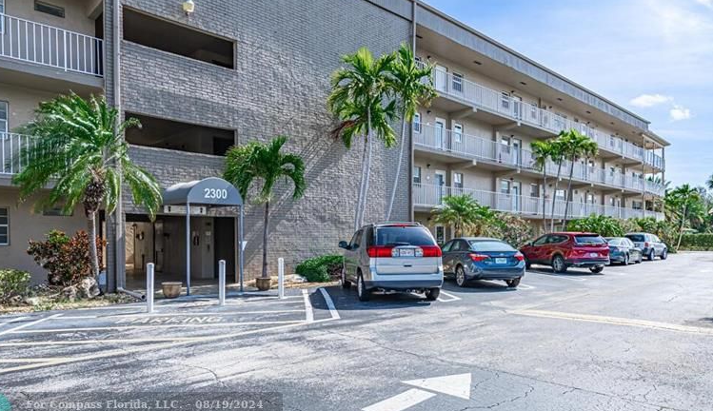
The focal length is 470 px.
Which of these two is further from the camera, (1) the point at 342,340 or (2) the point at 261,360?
(1) the point at 342,340

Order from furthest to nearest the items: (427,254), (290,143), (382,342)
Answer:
(290,143), (427,254), (382,342)

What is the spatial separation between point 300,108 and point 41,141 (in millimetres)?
8456

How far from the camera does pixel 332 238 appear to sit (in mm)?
18015

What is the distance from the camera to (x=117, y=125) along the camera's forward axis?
12.4 m

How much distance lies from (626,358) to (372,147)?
46.4ft

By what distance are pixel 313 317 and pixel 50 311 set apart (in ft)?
19.0

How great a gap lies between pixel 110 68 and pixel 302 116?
21.2ft

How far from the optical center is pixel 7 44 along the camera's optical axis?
41.4ft

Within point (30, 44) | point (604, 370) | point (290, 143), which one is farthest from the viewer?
point (290, 143)

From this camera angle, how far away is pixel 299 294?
1272 cm

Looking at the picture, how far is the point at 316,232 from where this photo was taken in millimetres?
17390

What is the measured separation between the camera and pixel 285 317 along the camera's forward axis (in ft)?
30.6

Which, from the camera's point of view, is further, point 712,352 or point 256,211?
point 256,211

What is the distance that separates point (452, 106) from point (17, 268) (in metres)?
19.0

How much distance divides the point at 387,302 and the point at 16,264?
10.3 m

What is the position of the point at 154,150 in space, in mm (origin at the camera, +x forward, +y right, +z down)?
(13738, -5922, -1605)

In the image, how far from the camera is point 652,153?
47.0 meters

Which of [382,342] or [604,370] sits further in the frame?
[382,342]

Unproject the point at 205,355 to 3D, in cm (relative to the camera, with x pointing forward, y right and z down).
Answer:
(640, -208, 206)

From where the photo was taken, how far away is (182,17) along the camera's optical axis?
1426 centimetres

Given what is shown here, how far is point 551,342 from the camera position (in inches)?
282

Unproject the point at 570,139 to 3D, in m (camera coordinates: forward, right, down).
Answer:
(27.42, 12.49, -3.85)
